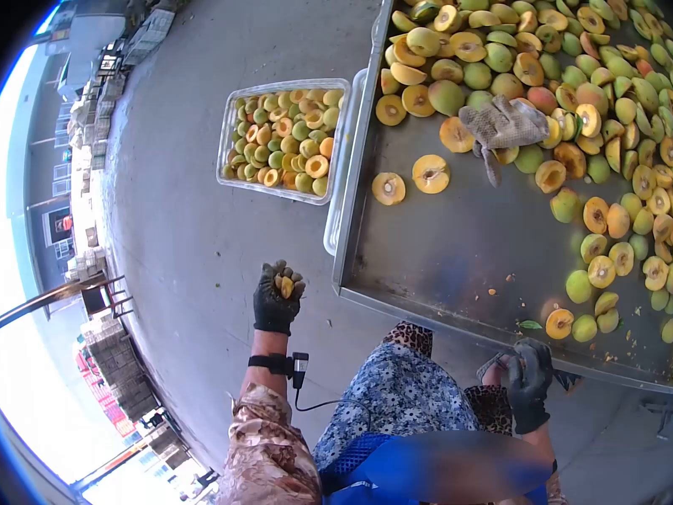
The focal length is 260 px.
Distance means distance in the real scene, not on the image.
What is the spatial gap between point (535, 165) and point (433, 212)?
21.2cm

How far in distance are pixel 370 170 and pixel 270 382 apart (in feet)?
1.382

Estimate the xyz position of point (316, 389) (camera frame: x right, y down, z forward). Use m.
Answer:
(-0.119, 0.727, 1.239)

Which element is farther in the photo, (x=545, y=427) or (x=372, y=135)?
(x=372, y=135)

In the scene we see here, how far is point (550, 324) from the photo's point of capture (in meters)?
0.343

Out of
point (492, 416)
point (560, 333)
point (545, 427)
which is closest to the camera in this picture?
point (545, 427)

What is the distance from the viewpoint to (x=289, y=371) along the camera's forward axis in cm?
41.9

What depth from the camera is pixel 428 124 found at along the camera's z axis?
1.392ft

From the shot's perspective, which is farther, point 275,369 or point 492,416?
point 492,416

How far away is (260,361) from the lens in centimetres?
39.6

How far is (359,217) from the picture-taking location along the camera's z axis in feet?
1.682

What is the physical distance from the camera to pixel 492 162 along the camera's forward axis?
1.104ft

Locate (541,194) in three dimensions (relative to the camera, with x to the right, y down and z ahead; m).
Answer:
(0.358, -0.107, 0.341)

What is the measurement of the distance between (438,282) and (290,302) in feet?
0.949

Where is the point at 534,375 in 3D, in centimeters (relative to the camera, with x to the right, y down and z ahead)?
(29.2, 18.3, 26.7)

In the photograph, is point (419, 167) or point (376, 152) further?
point (376, 152)

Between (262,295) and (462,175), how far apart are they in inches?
16.81

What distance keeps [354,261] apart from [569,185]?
0.460m

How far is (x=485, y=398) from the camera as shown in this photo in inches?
24.68

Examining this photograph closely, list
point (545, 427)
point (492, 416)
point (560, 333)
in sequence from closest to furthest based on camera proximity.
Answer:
1. point (545, 427)
2. point (560, 333)
3. point (492, 416)

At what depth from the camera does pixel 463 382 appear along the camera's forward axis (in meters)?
0.851

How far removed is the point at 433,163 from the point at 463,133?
0.081 meters

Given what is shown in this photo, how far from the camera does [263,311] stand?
449mm
